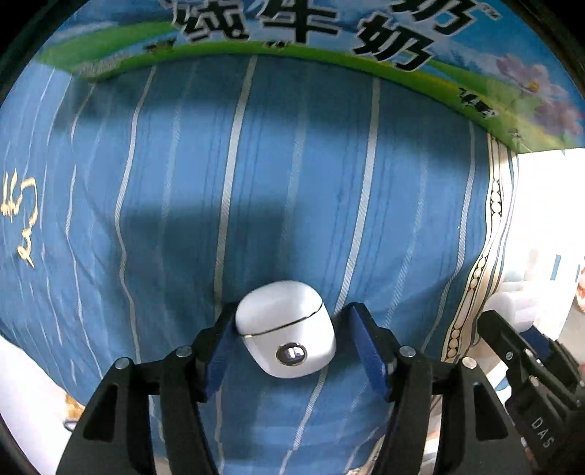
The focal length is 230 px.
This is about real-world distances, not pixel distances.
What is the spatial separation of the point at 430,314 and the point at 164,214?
5.84 inches

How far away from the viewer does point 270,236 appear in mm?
92

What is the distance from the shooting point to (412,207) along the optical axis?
90 mm

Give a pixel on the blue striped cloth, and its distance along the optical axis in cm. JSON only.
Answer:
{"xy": [292, 182], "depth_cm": 8.6}

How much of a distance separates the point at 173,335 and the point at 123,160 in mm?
94

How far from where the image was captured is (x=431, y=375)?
0.182 feet

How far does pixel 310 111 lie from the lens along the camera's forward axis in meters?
0.077

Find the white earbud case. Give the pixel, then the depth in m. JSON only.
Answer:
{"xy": [285, 329], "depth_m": 0.093}

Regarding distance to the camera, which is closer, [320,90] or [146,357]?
[320,90]

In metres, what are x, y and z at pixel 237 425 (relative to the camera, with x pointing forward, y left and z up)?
(0.131, 0.043, -0.138)

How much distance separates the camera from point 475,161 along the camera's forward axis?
84 millimetres

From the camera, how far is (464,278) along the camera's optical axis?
0.102 m

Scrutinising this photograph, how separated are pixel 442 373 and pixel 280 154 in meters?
0.106

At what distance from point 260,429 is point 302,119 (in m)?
0.203

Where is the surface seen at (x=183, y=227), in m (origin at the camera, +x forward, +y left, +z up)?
(0.089, 0.048, 0.009)

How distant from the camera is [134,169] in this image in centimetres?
7.8

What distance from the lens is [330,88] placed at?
0.245 ft

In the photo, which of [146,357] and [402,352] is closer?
[402,352]
